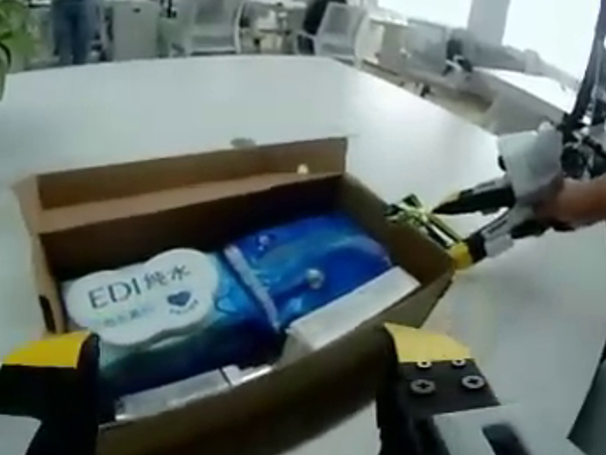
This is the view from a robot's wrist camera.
Operator: Looking at this photo, what's the depth of point (304, 331)? Reply in plain English.
Robot: As far as I can tell, point (304, 331) is 10 in from the camera.
Operator: Looking at this photo, what's the depth of point (490, 231)? Reply in plain English.
Robot: As far as I can tell, point (490, 231) is 15 in from the camera.
Operator: Looking at this photo, what's the depth of point (317, 102)? Reply in plain English.
Robot: As far as I can tell, point (317, 102) is 32 in from the camera.
Operator: Looking at this photo, what's the depth of point (238, 417)? Reply in plain English.
Robot: As far as I can tell, point (238, 417) is 9 in from the camera.
Operator: Looking at this photo, what's the depth of point (399, 67)? Reply in plain English.
Robot: As far as I can tell, point (399, 67) is 144 in from the camera.
Operator: Looking at this photo, what's the depth of point (269, 164)? Reply in plain English.
Robot: As far as I can tell, point (269, 164) is 19 in from the camera.
Operator: Estimate the distance from the camera to point (250, 204). Reply in plain English.
Robot: From where the picture was taken, point (250, 204) is about 13 in away.
